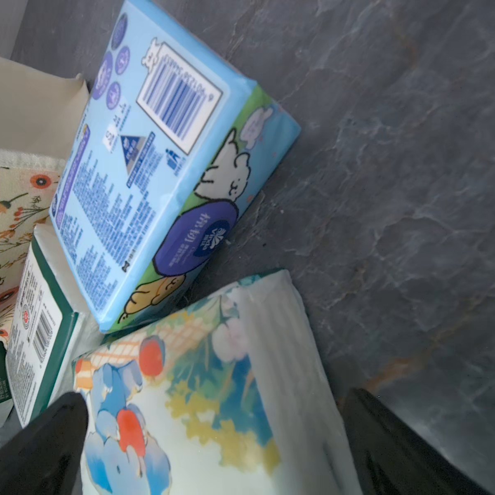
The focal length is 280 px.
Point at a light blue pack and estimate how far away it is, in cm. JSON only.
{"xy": [183, 140], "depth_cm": 10.4}
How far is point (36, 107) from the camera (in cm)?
22.7
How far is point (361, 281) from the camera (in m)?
0.118
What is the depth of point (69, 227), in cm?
16.0
